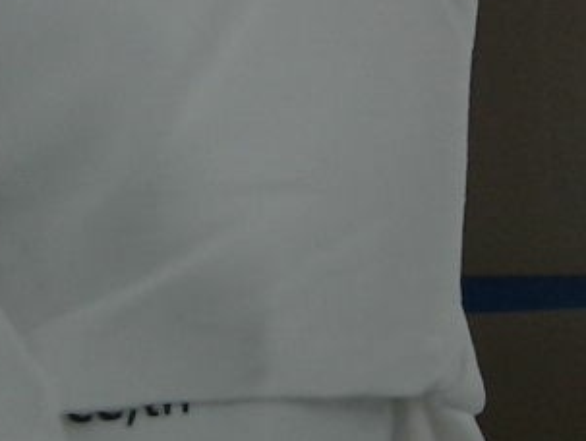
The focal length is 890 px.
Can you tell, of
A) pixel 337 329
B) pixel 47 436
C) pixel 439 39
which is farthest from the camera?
pixel 439 39

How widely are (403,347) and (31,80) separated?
0.105m

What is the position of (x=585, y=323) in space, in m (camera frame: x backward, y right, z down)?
(-0.273, 0.089, 0.031)

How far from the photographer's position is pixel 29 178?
16.9 centimetres

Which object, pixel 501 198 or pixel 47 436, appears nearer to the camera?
pixel 47 436

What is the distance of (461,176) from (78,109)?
4.18 inches

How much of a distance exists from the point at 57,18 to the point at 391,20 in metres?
0.089

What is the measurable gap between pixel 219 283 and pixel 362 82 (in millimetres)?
63

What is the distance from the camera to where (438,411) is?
0.736 ft

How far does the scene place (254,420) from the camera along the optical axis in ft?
0.657

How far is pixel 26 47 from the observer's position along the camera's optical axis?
0.168 m

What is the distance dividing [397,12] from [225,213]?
0.239 feet

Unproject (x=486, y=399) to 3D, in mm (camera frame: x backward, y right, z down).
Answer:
(-247, 53, 48)

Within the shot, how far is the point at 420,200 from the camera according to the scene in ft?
0.744

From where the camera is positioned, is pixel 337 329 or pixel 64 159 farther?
pixel 337 329

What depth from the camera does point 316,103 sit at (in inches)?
8.30

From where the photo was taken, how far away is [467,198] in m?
0.243

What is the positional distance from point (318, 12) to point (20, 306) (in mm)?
96

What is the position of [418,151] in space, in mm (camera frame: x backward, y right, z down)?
(-228, 32, -18)

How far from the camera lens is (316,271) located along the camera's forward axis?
20.9 cm

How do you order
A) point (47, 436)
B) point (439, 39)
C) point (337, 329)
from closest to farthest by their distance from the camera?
1. point (47, 436)
2. point (337, 329)
3. point (439, 39)

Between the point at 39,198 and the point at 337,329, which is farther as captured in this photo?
the point at 337,329

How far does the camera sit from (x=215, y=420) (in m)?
0.194
